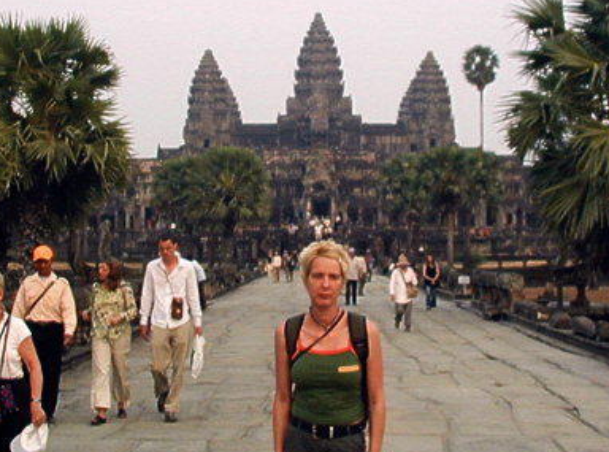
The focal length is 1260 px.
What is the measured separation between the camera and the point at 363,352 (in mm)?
4778

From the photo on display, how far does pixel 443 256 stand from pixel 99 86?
60.0 metres

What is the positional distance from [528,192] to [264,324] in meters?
5.30

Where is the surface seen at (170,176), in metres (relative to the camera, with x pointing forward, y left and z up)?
(75.39, 8.04, 2.95)

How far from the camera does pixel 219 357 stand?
16.2m

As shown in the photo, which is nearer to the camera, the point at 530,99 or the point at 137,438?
the point at 137,438

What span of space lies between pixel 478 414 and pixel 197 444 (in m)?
2.75

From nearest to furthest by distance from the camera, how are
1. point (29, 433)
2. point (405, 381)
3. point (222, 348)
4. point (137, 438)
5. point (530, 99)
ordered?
point (29, 433), point (137, 438), point (405, 381), point (222, 348), point (530, 99)

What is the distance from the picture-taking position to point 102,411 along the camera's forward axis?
10.5 m

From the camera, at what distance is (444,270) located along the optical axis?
39932 millimetres

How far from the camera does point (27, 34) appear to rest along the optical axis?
18.4 m

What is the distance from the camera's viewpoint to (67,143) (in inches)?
704

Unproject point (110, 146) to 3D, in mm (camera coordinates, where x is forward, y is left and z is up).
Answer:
(18285, 2833, 1155)

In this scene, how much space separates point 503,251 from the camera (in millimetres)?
76713

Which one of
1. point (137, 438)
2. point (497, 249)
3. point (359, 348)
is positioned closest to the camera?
point (359, 348)

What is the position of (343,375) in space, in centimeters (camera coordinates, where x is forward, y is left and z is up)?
(474, -14, -55)

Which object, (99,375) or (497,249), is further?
(497,249)

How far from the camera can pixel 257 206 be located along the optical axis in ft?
225

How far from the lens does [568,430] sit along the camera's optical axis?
1010 centimetres

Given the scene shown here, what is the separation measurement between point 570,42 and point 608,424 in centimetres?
1031

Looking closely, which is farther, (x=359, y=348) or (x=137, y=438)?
(x=137, y=438)

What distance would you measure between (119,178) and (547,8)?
774 cm

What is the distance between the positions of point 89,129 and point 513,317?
9.41m
